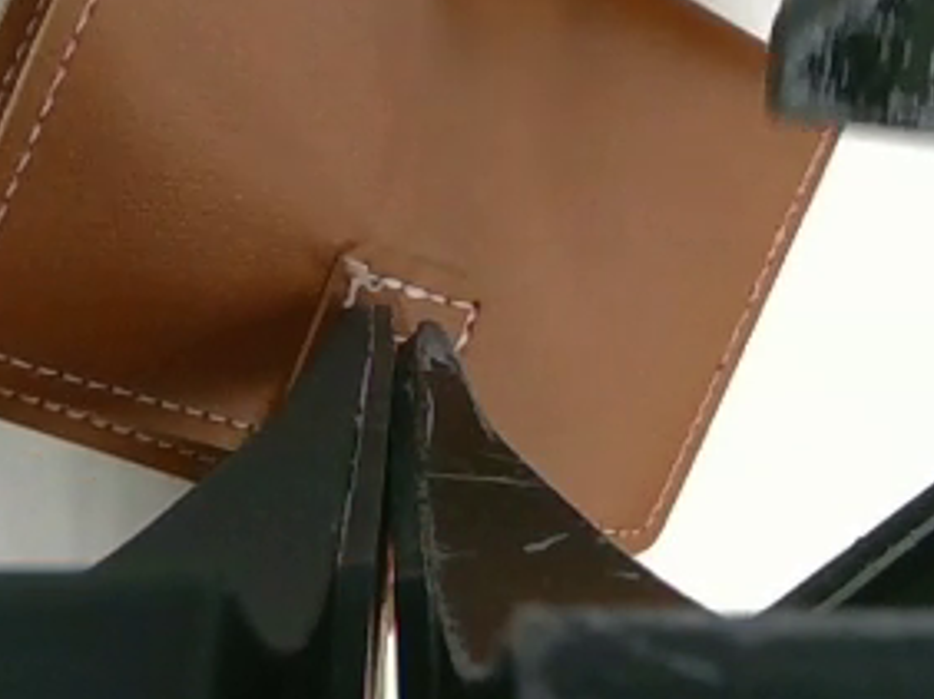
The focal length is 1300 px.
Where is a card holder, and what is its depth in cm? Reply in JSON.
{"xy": [299, 71], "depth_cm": 14.1}
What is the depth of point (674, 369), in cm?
17.1
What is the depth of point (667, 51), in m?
0.160
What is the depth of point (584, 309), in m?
0.163
